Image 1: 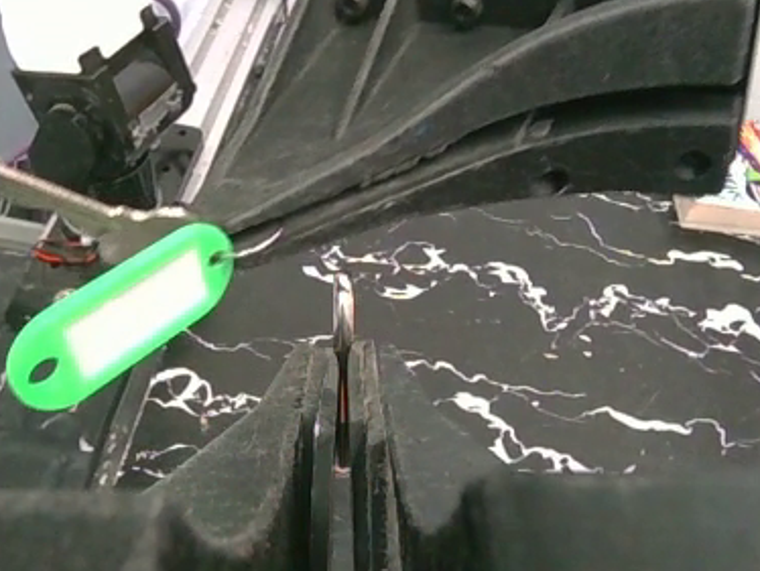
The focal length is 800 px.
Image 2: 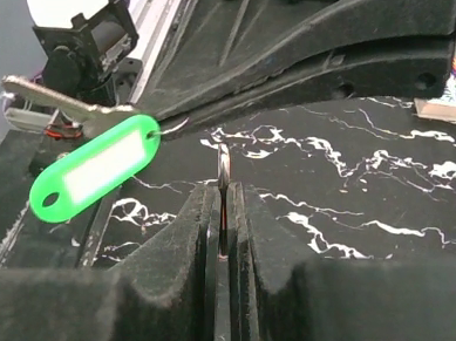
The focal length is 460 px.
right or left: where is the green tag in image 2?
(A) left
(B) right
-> (A) left
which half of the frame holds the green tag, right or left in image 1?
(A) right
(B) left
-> (B) left
